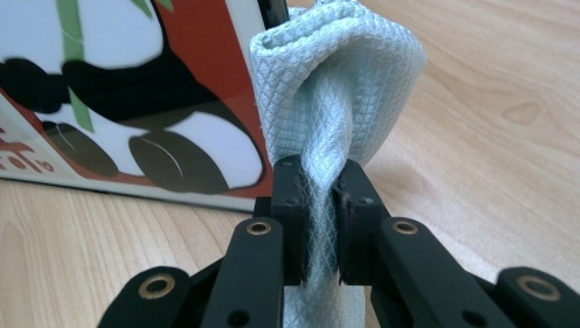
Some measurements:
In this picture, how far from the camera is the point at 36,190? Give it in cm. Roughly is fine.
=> 23
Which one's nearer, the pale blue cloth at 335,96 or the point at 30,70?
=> pale blue cloth at 335,96
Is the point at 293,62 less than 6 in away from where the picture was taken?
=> Yes
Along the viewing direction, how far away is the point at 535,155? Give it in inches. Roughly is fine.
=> 5
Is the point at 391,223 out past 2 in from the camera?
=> Yes
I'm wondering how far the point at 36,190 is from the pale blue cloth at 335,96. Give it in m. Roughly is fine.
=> 0.25
